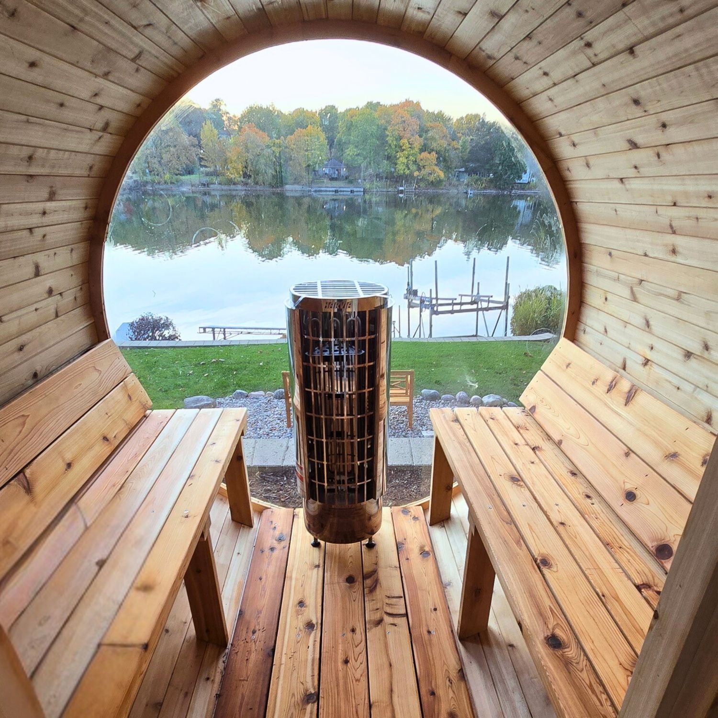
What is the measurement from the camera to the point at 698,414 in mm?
1591

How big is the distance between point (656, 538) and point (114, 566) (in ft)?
5.61

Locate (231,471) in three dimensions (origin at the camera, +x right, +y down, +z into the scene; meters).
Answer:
(-0.67, 0.60, 2.42)

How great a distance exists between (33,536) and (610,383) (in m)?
2.27

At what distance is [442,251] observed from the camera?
8.21 feet

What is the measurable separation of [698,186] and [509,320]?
115 centimetres

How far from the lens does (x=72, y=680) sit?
105cm

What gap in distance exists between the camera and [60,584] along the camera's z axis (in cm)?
130

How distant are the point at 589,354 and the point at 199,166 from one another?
7.22ft

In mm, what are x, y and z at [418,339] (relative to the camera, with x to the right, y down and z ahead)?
(334, -112, 2592)

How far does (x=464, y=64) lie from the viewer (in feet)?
6.80

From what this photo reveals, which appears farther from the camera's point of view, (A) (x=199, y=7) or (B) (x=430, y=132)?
(B) (x=430, y=132)

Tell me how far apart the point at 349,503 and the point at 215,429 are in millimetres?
744

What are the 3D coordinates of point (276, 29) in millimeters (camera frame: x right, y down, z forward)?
(-358, -1436, 1998)

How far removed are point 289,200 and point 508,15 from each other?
4.28 feet

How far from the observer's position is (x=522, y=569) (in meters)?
1.42

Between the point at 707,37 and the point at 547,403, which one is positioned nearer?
the point at 707,37

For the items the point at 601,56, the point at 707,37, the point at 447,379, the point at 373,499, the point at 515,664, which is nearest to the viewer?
the point at 707,37

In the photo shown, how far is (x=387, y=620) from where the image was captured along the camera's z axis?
6.62 feet

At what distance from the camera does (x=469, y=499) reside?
5.78 feet

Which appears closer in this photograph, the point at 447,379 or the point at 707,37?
the point at 707,37

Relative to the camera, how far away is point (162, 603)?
4.20 ft

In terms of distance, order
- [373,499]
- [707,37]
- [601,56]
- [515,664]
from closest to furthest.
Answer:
[707,37]
[601,56]
[515,664]
[373,499]
